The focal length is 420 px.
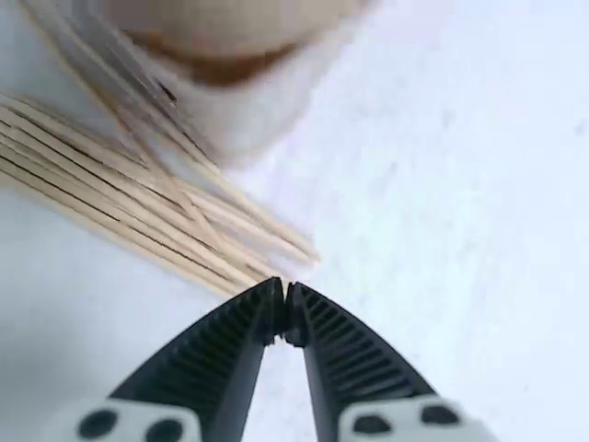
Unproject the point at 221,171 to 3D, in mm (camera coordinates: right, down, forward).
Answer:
(-40, -26, 247)

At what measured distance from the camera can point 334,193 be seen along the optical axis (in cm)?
25.5

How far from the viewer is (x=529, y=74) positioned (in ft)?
0.875

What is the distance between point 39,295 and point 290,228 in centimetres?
14.8

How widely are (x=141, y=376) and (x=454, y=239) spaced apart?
0.731 ft

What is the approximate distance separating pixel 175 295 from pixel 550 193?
9.64 inches

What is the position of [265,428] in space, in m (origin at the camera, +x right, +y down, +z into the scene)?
(-0.015, 0.129, 0.255)

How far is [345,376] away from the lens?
0.292 feet

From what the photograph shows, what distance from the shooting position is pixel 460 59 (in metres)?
0.261

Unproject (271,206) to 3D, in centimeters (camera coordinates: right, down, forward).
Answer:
(-1.1, -0.5, 25.2)

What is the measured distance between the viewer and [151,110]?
239mm

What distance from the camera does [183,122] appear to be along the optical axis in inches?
9.52

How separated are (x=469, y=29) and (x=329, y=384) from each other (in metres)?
0.253

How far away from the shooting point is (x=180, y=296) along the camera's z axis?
24.7 centimetres

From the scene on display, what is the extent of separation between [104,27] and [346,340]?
8.72 inches

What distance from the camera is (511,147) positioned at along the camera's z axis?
0.267 metres

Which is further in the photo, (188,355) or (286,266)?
(286,266)

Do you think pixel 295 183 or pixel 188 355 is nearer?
pixel 188 355

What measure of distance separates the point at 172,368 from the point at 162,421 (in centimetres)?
2.0

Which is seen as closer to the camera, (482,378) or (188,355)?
(188,355)

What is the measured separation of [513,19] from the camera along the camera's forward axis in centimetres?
26.4
